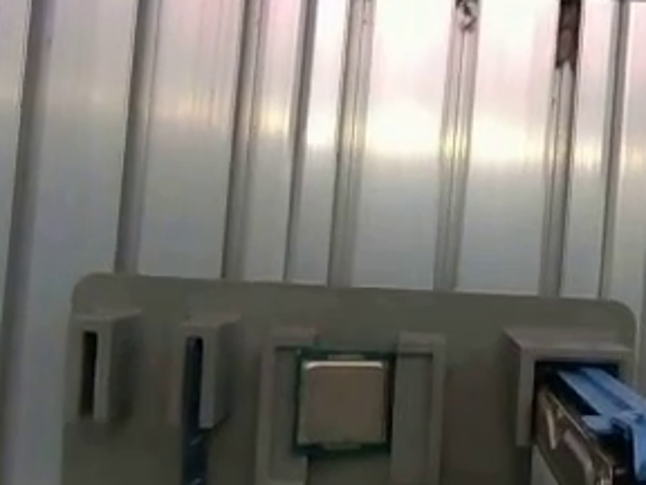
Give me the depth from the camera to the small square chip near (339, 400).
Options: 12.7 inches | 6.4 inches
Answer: 12.7 inches
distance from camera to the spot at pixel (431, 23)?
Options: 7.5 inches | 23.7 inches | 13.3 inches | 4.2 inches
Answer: 13.3 inches
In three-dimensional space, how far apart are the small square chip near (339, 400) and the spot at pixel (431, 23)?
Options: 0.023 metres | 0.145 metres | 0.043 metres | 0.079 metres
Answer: 0.145 metres
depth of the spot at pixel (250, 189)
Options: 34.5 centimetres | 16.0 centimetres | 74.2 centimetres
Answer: 34.5 centimetres
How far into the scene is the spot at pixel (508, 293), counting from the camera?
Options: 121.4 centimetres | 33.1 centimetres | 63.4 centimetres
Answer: 33.1 centimetres
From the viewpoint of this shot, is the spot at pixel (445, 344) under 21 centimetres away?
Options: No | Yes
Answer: No
